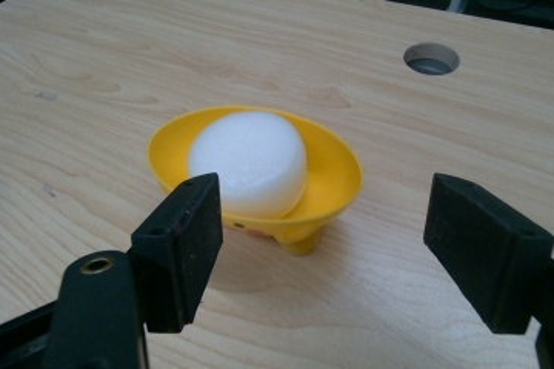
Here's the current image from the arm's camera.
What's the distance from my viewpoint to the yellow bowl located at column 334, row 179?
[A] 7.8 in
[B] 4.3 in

A

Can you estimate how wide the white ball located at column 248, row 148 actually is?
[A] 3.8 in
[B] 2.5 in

B

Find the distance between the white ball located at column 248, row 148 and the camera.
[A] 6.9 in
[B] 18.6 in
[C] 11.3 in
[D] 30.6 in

A

